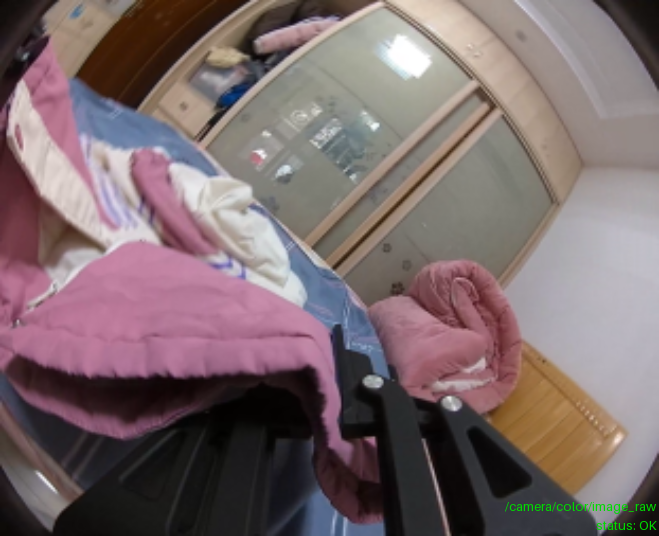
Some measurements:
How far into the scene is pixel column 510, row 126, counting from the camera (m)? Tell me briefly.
Maybe 1.071 metres.

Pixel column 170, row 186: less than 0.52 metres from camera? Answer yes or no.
yes

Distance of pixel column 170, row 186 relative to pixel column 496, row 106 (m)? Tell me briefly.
Around 1.692 metres, point to point.

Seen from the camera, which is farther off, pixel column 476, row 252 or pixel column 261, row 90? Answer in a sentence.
The more distant is pixel column 476, row 252.

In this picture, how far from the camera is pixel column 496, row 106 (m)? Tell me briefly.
1.042 metres, roughly.

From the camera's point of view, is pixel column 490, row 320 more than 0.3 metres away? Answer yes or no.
yes

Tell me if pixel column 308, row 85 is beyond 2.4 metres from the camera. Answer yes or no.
no

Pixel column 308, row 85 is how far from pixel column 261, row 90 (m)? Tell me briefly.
About 0.243 metres.

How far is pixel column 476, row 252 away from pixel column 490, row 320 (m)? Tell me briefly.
Somewhere around 0.615 metres.

